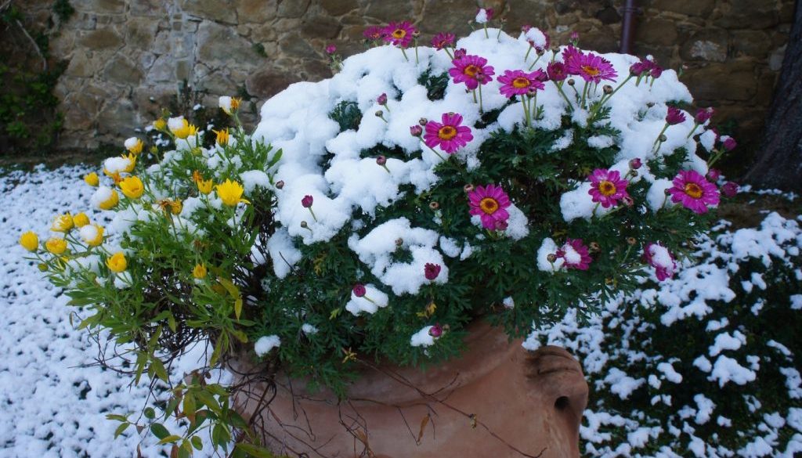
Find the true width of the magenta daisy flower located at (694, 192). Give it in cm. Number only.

4.8

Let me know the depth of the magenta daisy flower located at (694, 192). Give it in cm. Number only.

82.3

